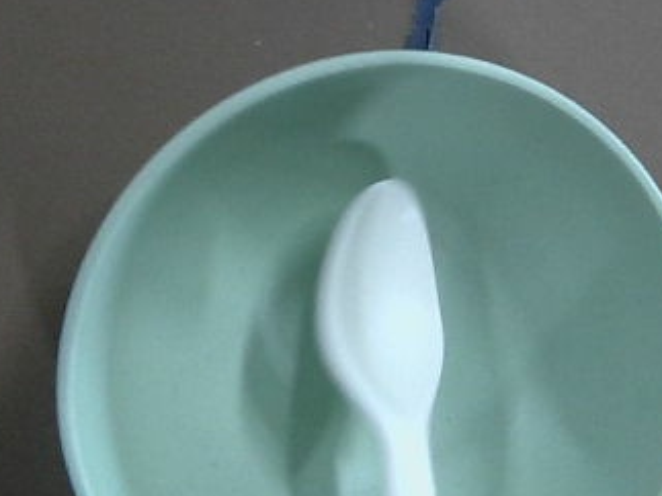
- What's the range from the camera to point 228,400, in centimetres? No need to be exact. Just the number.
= 24
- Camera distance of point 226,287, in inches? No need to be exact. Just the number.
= 9
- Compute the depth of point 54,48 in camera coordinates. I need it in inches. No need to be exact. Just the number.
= 9
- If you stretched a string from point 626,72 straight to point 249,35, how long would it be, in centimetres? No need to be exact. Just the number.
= 10
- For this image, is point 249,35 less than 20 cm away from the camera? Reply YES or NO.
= NO
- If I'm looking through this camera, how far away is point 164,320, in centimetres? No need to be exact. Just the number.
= 23
